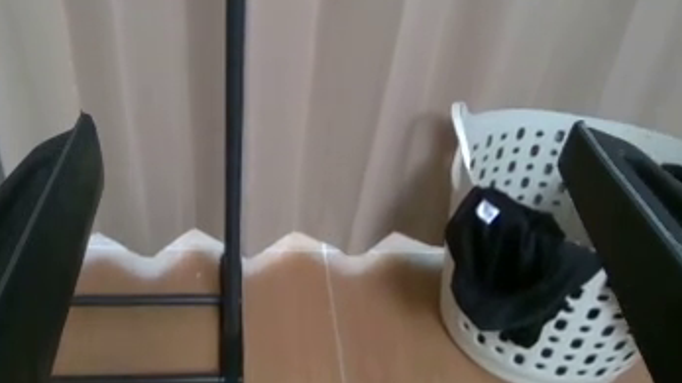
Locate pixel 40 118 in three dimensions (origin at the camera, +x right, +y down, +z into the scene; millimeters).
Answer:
(-475, -115, 967)

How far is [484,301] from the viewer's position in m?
0.84

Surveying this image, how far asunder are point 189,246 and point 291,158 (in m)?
0.28

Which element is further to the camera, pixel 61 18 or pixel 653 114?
pixel 653 114

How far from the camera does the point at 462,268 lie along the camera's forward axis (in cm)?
86.0

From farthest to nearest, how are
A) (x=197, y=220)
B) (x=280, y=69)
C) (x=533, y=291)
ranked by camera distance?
(x=197, y=220) > (x=280, y=69) > (x=533, y=291)

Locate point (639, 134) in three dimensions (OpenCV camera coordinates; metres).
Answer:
(0.496, -0.097, 1.115)

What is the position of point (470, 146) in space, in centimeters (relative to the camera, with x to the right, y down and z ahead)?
(20.4, -7.4, 104.7)

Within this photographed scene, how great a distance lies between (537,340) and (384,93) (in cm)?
42.8

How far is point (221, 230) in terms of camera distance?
1191mm

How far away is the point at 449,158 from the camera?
1157mm

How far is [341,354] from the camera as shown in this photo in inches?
42.30

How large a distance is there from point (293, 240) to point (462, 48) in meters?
0.49

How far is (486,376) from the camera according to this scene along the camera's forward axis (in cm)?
107.9

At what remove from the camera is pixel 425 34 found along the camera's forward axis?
98.9 cm

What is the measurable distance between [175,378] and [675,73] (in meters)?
0.94

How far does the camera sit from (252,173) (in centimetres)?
107.7

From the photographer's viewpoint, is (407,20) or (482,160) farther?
(482,160)

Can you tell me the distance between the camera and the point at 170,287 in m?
1.14

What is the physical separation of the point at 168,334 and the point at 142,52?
1.525 feet

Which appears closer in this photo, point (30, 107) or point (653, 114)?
point (30, 107)

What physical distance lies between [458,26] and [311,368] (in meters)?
0.59

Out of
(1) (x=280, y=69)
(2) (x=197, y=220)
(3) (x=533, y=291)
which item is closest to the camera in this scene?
(3) (x=533, y=291)
